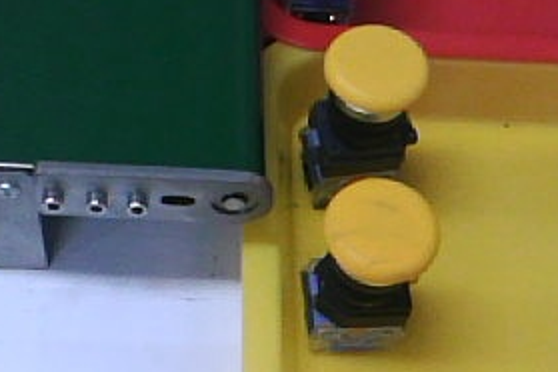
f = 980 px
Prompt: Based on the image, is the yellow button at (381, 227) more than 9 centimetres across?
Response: No.

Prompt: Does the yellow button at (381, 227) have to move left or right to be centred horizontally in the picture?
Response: Left.

